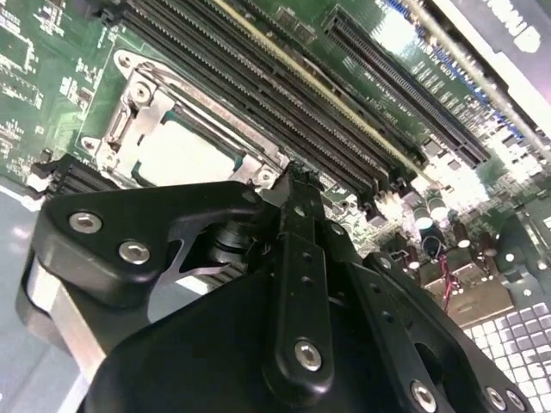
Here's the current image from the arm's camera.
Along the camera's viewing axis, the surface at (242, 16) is 12.8 cm out.
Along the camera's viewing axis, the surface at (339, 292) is 9.7 cm out.
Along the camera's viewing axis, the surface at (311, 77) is 14.0 cm out.
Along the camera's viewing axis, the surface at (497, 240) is 18.1 cm out.
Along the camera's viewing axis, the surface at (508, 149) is 15.0 cm out.
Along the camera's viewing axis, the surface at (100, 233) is 7.0 cm out.
